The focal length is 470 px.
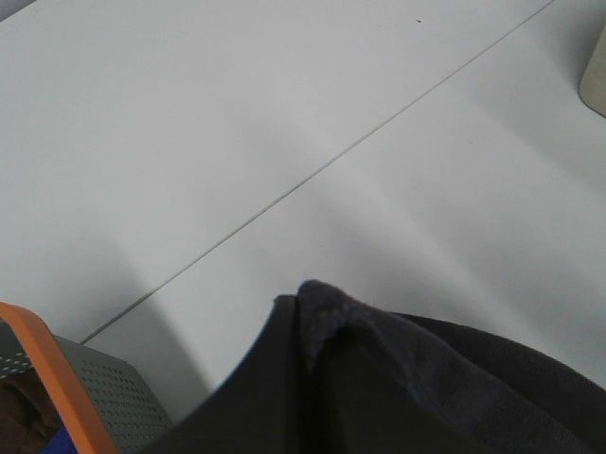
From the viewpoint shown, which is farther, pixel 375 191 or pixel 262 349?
pixel 375 191

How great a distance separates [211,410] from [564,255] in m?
0.485

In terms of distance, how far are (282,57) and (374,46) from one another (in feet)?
0.405

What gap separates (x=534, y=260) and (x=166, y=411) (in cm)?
39.5

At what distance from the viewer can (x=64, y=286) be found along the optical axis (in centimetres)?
54.2

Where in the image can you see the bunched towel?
(397, 378)

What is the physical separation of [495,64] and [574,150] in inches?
5.61

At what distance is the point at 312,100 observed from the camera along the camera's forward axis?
0.599 m

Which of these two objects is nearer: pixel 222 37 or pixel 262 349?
pixel 262 349

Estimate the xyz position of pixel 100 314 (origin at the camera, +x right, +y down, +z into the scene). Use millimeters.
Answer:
(-221, 120, 521)

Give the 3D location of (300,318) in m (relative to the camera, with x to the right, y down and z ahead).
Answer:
(0.000, 0.024, 0.102)

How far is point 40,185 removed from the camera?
60.9cm

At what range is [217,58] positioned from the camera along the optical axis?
654 mm

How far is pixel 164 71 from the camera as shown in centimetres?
65.9

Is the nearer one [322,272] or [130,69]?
[322,272]

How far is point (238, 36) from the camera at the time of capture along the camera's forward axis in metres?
0.665

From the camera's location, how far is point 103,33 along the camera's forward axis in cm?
71.1

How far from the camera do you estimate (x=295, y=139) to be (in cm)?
57.8
